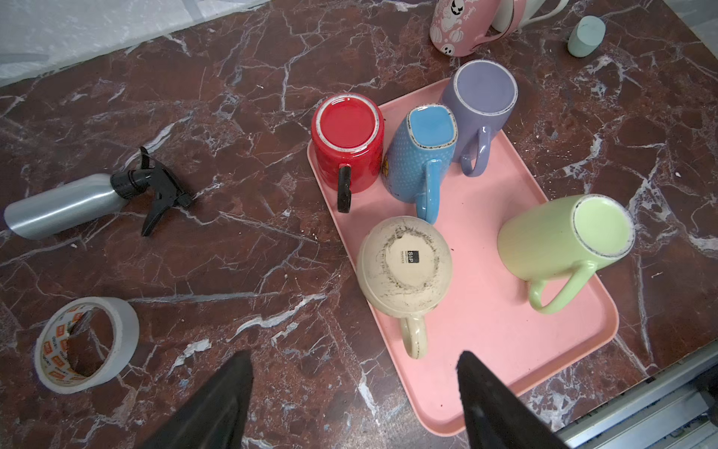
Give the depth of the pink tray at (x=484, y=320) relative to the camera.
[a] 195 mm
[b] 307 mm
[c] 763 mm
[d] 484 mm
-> [b] 307 mm
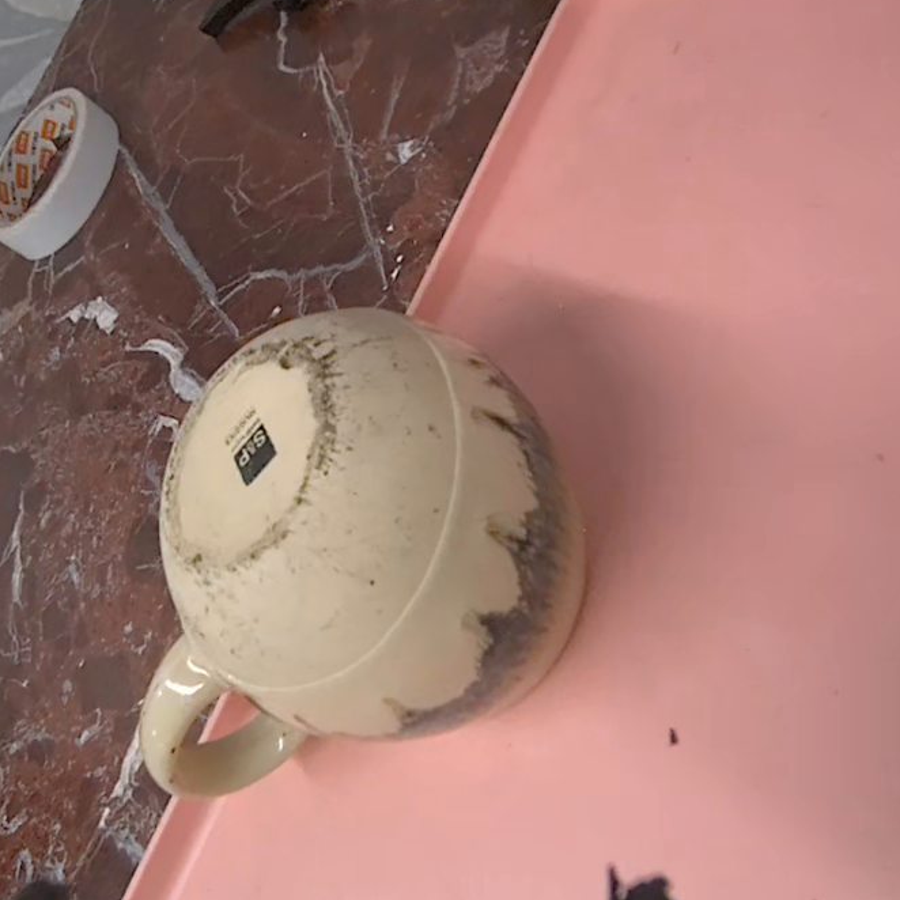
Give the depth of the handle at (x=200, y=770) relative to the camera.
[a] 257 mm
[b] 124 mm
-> [a] 257 mm
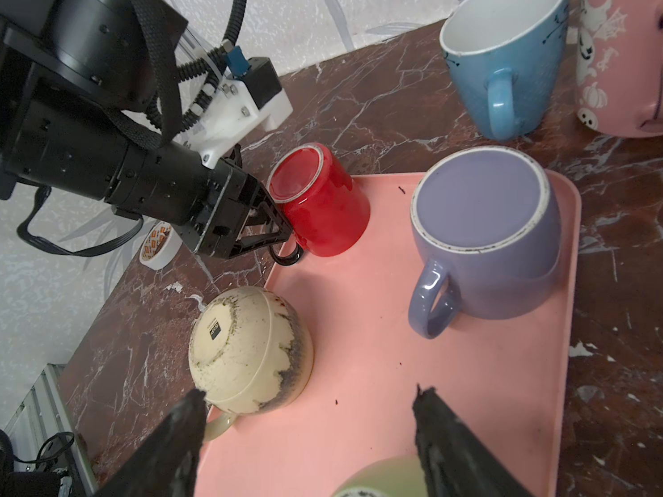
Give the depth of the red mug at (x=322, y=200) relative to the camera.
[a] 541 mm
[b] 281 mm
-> [b] 281 mm
